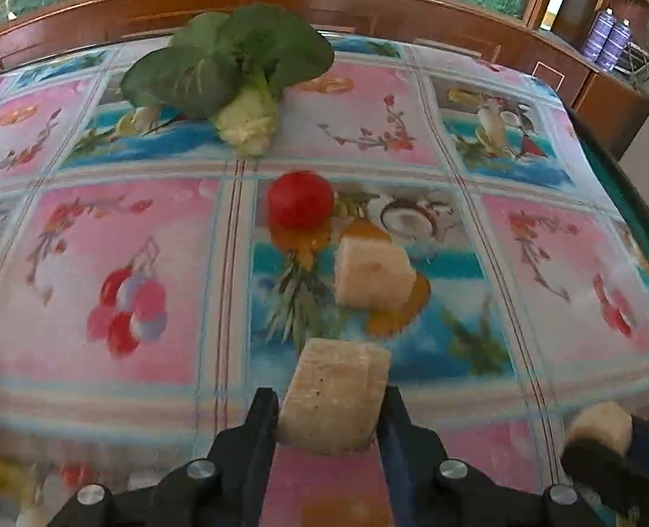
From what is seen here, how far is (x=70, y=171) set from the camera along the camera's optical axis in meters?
0.204

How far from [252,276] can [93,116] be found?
212 millimetres

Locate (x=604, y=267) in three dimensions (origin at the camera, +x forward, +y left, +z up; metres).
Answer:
(0.214, -0.201, 0.003)

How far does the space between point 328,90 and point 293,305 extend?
19.8 centimetres

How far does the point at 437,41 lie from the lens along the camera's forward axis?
0.951 m

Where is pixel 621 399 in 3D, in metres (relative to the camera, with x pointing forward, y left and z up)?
(0.152, -0.170, -0.072)

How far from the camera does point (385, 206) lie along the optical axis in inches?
8.34

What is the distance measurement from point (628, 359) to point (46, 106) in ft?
1.613

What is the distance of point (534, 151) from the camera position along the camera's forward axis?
0.290 m

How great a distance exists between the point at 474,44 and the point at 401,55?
0.893 meters

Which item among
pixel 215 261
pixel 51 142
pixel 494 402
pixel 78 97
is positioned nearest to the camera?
pixel 494 402

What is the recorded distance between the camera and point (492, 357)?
0.525 feet

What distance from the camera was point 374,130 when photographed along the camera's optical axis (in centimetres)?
26.1

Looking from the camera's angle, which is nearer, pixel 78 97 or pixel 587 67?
pixel 78 97

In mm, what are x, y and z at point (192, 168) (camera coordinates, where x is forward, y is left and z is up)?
(213, 80, 59)

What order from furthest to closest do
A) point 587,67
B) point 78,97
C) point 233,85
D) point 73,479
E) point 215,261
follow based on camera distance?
point 587,67
point 78,97
point 233,85
point 215,261
point 73,479

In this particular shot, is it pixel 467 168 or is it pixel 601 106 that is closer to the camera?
pixel 467 168

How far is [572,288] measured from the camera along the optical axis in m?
0.196

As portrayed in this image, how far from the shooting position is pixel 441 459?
7.5cm

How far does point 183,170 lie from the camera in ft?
0.692

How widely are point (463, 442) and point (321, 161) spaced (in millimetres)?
178

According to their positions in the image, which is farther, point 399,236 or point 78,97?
point 78,97

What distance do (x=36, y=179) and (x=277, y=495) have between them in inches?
9.73
